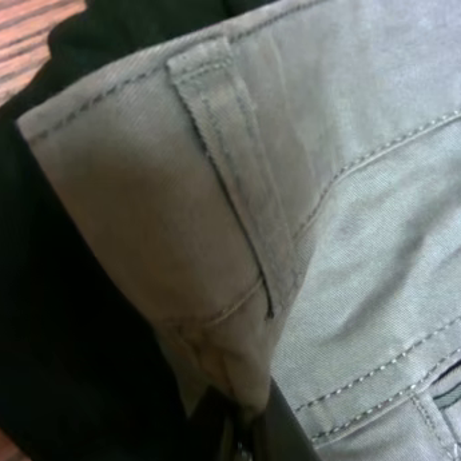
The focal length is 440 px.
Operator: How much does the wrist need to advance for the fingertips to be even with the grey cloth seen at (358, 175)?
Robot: ~2.8 cm
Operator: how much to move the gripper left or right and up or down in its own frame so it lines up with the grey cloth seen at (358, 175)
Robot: right 2.8 cm / up 4.2 cm
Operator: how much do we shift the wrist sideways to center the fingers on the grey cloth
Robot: right 2.8 cm
